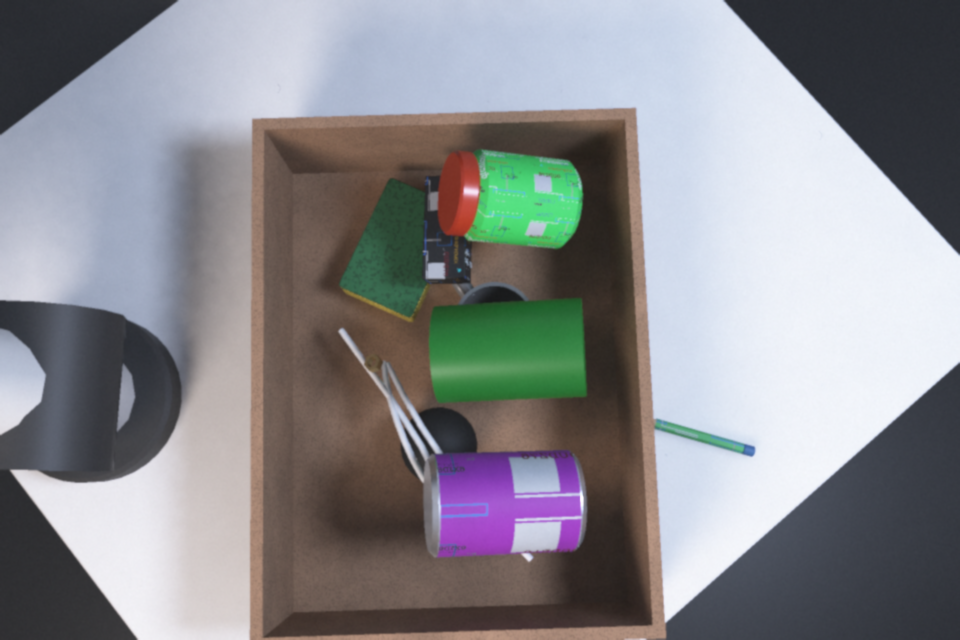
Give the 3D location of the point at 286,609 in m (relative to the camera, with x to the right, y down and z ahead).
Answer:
(-0.157, 0.235, 0.774)

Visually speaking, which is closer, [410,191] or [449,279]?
[449,279]

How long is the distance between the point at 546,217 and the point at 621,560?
1.002 feet

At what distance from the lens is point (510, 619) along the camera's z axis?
0.734 meters

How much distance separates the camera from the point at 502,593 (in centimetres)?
80.6

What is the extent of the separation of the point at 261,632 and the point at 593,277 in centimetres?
40.1

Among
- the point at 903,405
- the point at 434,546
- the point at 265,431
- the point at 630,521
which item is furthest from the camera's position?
the point at 903,405

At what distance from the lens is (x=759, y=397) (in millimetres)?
833

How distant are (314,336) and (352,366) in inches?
1.69

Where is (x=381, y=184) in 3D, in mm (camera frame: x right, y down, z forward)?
(-89, -122, 857)

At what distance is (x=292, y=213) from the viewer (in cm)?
85.1

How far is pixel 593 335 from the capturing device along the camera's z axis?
838 millimetres

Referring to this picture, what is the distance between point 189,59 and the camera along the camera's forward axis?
2.878 feet

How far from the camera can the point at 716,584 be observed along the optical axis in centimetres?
152.9

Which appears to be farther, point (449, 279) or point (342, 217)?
point (342, 217)

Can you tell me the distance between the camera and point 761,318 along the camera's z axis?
0.843 m

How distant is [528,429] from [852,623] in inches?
38.14
